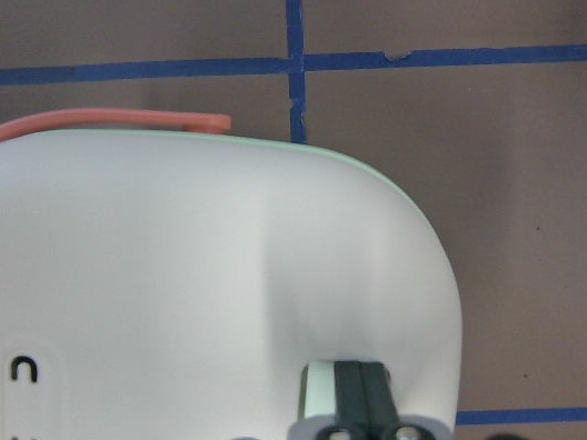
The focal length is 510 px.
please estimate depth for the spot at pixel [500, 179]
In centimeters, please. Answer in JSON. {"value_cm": 31.8}
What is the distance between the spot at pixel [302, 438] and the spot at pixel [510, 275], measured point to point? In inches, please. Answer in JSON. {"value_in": 9.7}
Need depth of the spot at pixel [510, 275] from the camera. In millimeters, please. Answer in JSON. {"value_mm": 328}
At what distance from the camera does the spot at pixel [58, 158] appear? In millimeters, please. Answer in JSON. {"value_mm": 184}
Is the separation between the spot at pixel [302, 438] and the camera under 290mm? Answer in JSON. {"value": true}
